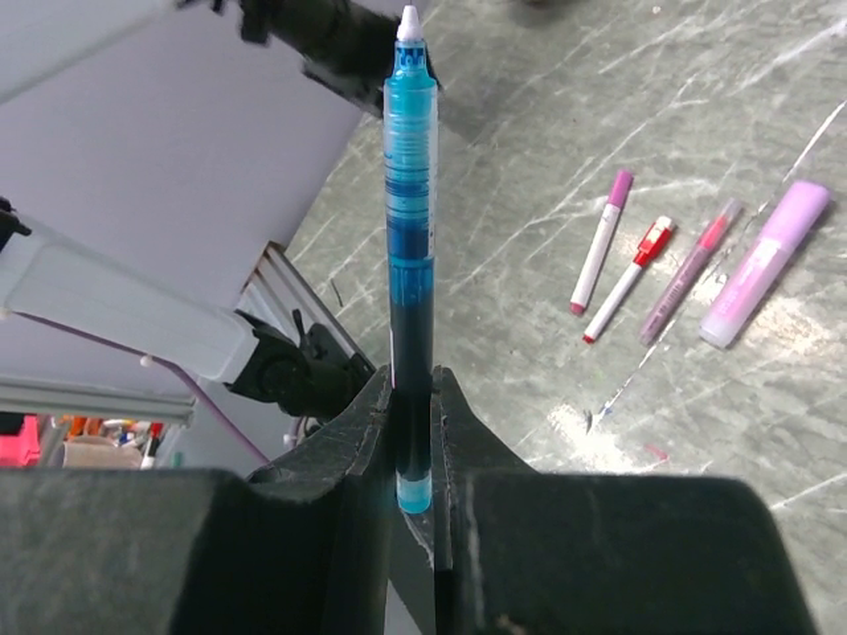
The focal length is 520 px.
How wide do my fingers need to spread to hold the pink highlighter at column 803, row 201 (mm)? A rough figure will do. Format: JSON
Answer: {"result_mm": 22}
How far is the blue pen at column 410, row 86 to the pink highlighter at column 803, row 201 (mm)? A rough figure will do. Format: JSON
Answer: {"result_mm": 340}
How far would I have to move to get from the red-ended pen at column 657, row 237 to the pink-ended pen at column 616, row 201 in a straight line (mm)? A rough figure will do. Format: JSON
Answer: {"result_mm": 51}
